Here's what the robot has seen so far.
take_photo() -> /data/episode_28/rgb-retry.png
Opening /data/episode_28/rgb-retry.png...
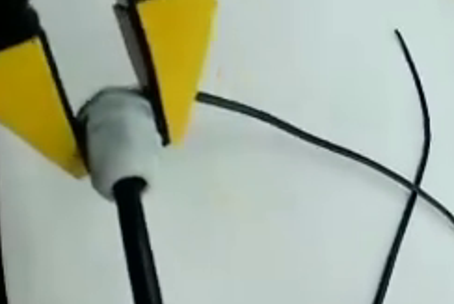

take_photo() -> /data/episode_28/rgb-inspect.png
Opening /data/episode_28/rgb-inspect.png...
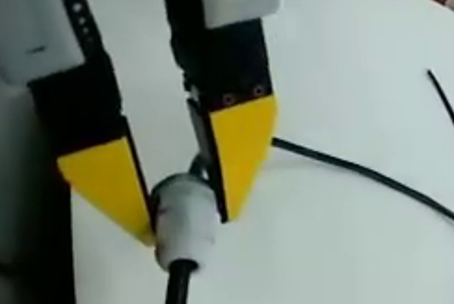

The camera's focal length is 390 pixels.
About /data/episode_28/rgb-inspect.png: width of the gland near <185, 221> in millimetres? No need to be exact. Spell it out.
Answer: twenty millimetres
